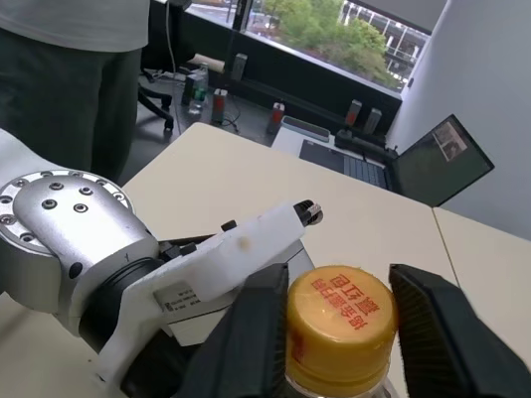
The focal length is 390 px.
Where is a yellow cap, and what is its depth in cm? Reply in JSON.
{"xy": [342, 321], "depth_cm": 8.6}
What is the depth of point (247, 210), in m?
0.462
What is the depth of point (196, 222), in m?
0.410
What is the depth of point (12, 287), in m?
0.171
